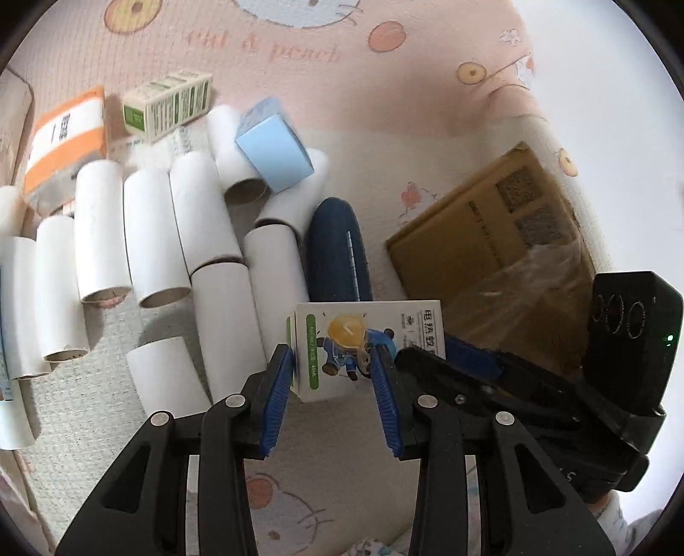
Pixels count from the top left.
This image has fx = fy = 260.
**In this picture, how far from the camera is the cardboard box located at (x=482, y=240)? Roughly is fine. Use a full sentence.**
From the viewpoint of this photo, the cardboard box located at (x=482, y=240) is 19 cm away.

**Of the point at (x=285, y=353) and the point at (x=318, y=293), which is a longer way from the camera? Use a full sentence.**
Between the point at (x=285, y=353) and the point at (x=318, y=293), the greater distance from the camera belongs to the point at (x=318, y=293).

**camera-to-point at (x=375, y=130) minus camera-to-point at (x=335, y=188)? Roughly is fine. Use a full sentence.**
Relative to the camera, the point at (x=375, y=130) is deeper than the point at (x=335, y=188) by 9 cm.

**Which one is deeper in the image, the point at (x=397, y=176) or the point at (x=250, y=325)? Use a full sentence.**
Checking the point at (x=250, y=325) against the point at (x=397, y=176), the farther from the camera turns out to be the point at (x=397, y=176).

